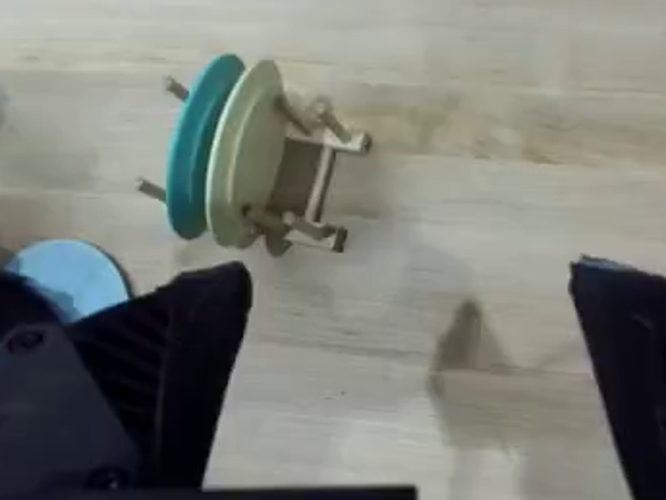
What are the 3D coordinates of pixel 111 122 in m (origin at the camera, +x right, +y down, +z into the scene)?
(-0.163, -0.095, 0.542)

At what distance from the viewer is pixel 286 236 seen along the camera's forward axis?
0.480 metres

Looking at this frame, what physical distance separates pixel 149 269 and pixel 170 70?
0.489ft

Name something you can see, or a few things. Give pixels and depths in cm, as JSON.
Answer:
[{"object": "teal plate", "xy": [194, 145], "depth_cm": 39.1}, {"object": "pale light blue plate", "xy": [72, 277], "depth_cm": 52.3}, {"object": "dish rack", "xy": [305, 165], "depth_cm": 48.8}, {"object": "cream plate", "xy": [244, 159], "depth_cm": 40.3}]

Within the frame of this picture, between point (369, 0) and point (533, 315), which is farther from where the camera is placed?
point (369, 0)

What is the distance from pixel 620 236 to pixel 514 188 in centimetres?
7.3

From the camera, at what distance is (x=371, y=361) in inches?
18.03

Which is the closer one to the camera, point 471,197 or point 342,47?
point 471,197

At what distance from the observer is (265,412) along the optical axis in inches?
18.60

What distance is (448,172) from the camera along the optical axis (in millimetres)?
464

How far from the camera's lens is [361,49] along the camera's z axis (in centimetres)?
49.5

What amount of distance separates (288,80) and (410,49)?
90 mm

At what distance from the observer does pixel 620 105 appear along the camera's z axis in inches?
17.28

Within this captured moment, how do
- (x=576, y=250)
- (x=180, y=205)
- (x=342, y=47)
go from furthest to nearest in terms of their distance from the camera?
(x=342, y=47), (x=576, y=250), (x=180, y=205)

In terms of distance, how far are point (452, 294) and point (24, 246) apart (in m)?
0.318

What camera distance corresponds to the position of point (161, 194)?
45.8cm

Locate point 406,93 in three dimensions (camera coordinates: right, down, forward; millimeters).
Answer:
(51, -108, 481)

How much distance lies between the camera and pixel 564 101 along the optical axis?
449 mm
